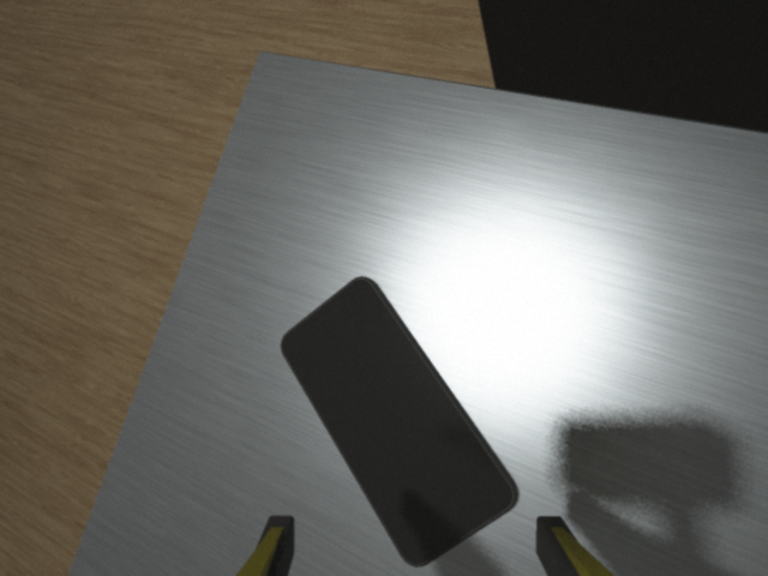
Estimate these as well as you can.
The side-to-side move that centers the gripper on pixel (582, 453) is 85mm right.
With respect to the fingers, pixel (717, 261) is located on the right.
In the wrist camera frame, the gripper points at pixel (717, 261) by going up.
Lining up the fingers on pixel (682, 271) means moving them 131mm right and 73mm up.
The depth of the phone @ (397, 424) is 253mm.
